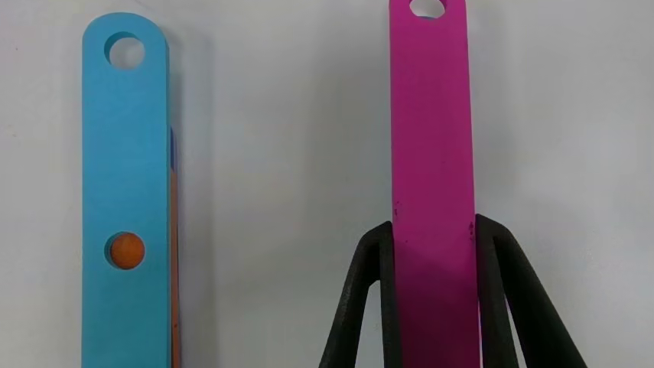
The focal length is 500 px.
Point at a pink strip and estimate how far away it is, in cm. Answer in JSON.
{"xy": [430, 48], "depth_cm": 13.1}
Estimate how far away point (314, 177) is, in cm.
14.1
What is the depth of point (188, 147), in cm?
13.7
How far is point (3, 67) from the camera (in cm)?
13.1
